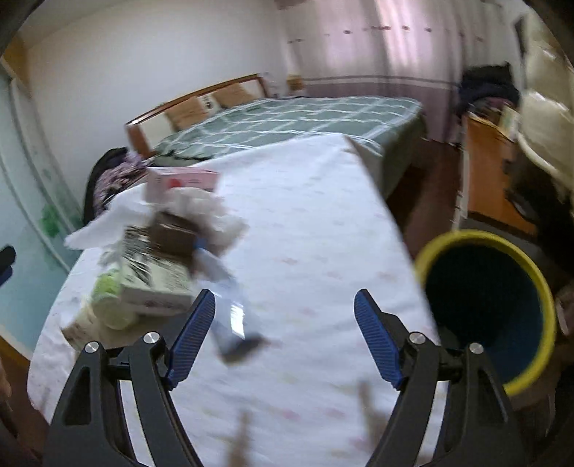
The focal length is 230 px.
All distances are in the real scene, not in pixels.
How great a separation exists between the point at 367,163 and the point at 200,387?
1.689 feet

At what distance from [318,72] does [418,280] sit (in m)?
3.473

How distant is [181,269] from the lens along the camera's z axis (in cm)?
21.8

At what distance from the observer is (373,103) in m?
1.589

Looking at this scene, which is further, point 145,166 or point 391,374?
point 145,166

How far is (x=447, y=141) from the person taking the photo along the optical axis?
6.715 feet

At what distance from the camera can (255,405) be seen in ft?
0.423

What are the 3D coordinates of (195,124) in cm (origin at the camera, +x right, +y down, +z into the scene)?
(-96.1, -115.6, 203.6)

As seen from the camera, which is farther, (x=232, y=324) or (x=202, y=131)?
(x=202, y=131)

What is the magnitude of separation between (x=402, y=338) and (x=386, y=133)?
1.185m

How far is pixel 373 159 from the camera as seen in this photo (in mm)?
479

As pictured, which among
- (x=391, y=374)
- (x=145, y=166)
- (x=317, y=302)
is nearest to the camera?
(x=391, y=374)

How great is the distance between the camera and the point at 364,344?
150mm

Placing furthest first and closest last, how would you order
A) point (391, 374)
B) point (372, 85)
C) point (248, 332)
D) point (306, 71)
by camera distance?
point (306, 71) > point (372, 85) > point (248, 332) > point (391, 374)

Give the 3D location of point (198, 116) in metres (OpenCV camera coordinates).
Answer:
(-0.972, -1.294, 2.108)

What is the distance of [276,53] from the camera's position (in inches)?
106.32

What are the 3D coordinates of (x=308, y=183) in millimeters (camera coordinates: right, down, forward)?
(34, -77, 343)

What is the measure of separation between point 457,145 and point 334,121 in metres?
1.936

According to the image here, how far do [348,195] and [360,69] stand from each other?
9.806ft

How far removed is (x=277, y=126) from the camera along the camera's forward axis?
4.761 ft

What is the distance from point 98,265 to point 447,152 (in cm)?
295.1

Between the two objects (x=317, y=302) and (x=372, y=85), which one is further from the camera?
(x=372, y=85)

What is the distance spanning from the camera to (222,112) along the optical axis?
7.132 feet
